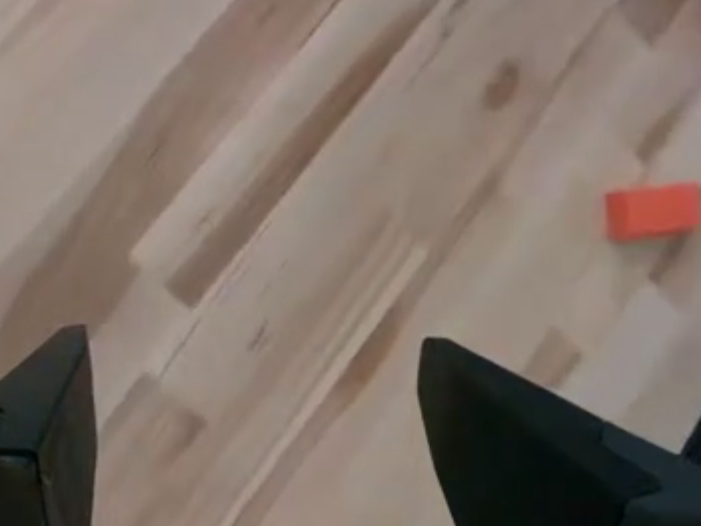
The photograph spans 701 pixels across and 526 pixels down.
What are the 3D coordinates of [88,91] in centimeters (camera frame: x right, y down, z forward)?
(-12.9, -8.5, 30.4)

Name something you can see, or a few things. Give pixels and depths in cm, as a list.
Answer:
- bar (654, 211): 43.1 cm

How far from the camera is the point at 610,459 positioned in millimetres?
72

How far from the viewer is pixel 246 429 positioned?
337 millimetres

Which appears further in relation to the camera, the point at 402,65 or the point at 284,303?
the point at 402,65

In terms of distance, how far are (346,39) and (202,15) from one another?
82 millimetres

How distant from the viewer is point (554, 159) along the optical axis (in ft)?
1.376

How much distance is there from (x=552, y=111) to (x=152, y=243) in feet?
0.846

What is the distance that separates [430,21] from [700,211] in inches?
8.35

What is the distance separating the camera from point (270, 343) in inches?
13.51

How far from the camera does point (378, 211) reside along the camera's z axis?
1.215ft

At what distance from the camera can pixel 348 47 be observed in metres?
0.363

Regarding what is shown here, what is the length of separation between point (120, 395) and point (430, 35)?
26.5cm

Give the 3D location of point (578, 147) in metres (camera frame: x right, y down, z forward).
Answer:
(0.139, -0.072, 0.427)

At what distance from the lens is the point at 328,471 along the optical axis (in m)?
0.357

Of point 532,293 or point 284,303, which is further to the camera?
point 532,293

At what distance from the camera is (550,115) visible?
41.9 centimetres

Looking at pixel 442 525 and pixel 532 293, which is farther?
pixel 532 293
